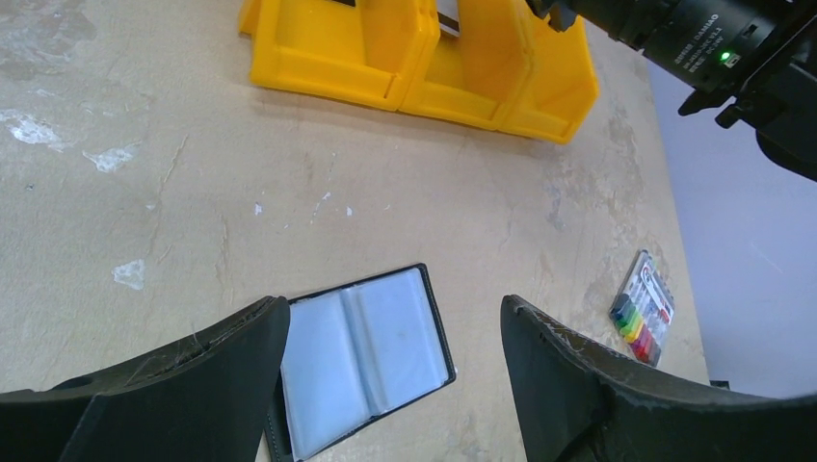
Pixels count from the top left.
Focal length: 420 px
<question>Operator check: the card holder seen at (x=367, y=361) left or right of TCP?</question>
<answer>left</answer>
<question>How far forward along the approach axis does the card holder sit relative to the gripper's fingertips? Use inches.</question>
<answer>2.1 inches</answer>
